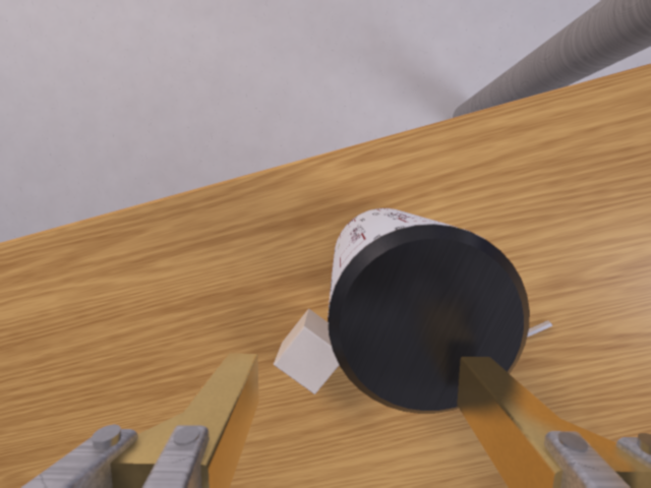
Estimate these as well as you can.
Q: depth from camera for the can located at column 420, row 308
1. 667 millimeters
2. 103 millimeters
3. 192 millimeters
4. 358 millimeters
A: 2
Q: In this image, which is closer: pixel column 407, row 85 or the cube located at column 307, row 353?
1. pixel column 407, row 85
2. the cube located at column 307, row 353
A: 2
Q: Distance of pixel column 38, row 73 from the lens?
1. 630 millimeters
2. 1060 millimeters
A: 2
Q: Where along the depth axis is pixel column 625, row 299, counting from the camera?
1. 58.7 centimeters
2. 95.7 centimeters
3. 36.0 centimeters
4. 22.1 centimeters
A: 4
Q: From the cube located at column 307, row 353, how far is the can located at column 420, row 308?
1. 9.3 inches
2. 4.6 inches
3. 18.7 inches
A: 2
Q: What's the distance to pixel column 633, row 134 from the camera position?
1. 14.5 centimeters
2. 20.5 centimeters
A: 2
